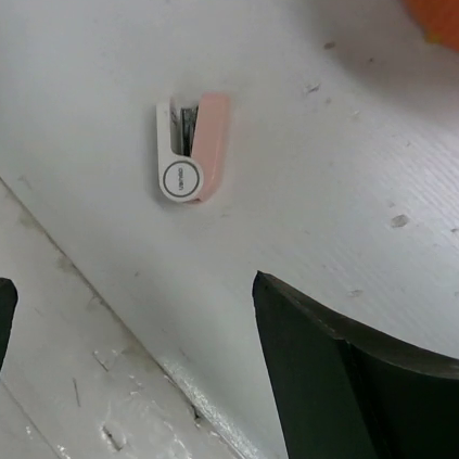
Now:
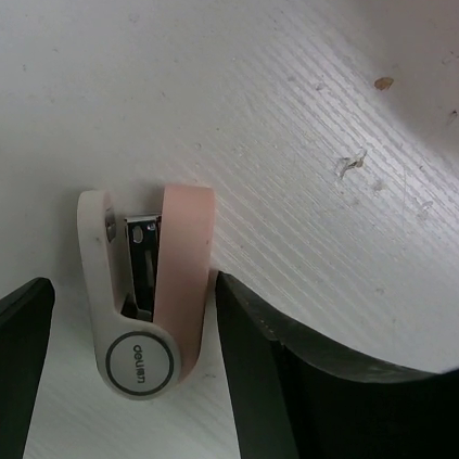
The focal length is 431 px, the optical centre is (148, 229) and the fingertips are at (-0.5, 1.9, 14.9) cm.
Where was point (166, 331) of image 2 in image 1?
[197, 163]
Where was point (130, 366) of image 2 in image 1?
[176, 179]
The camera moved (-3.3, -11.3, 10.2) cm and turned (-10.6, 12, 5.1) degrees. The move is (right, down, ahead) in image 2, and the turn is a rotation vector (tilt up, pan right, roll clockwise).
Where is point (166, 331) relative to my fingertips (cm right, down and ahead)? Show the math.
In image 1: (197, 163)
Lens distortion: small
With the camera's turn undone = (197, 163) rotated by (10.6, -12, -5.1) degrees = (96, 78)
Shift in y = 78 - 331 = -253 px
Pixels from centre = 78 - 229 = -151 px
Depth = (focal length * move down - pixels from centre * move ahead) / shift = (431 * (-11.3) - (-151) * 10.2) / (-253) = (-4870.3 - (-1540.2)) / (-253) = -3330.1 / (-253) = 13.2 cm
Right of the camera = (x - centre x) * depth / focal length = (166 - 148) * 13.2 / 431 = 0.6 cm
Down from the camera = (y - centre y) * depth / focal length = (331 - 229) * 13.2 / 431 = 3.1 cm
Offset = (right, down, depth) - fingertips = (0.6, 3.1, 13.2) - (-0.5, 1.9, 14.9) = (1.1, 1.2, -1.7) cm
Is that point where the fingertips would close? yes
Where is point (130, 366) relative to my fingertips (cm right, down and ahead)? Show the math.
In image 1: (176, 179)
Lens distortion: small
With the camera's turn undone = (176, 179) rotated by (10.6, -12, -5.1) degrees = (76, 96)
Shift in y = 96 - 366 = -270 px
Pixels from centre = 96 - 229 = -133 px
Depth = (focal length * move down - pixels from centre * move ahead) / shift = (431 * (-11.3) - (-133) * 10.2) / (-270) = (-4870.3 - (-1356.6)) / (-270) = -3513.7 / (-270) = 13.0 cm
Right of the camera = (x - centre x) * depth / focal length = (130 - 148) * 13.0 / 431 = -0.5 cm
Down from the camera = (y - centre y) * depth / focal length = (366 - 229) * 13.0 / 431 = 4.1 cm
Offset = (right, down, depth) - fingertips = (-0.5, 4.1, 13.0) - (-0.5, 1.9, 14.9) = (0.0, 2.2, -1.9) cm
Is that point where the fingertips would close? maybe
